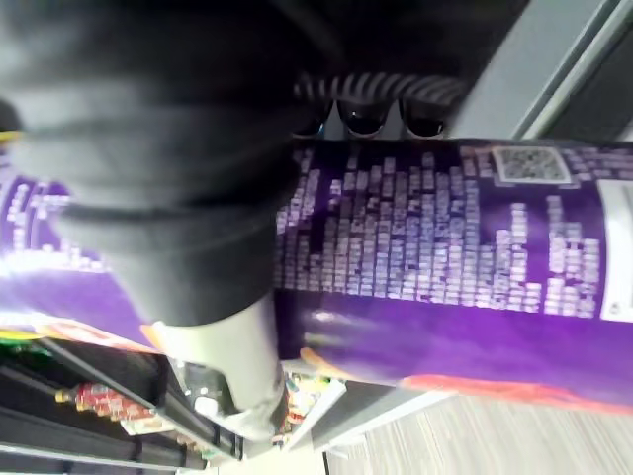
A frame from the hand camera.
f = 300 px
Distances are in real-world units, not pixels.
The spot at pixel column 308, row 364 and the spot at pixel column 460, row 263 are 0.049 meters apart.
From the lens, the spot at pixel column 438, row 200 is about 0.075 meters away.
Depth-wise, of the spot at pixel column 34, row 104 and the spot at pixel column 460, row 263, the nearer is the spot at pixel column 34, row 104.
